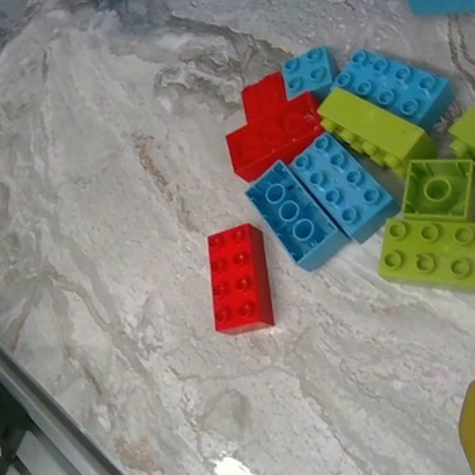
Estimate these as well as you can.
If a crop box centered on the lime green brick seen at column 436, row 253 were slid until it was centered on the red lego seen at column 236, row 251, would it slide right or left?
left
If a reach ended at the red lego seen at column 236, row 251 instead of the lime green brick seen at column 436, row 253, which way must the arm go to fix it, right or left?
right
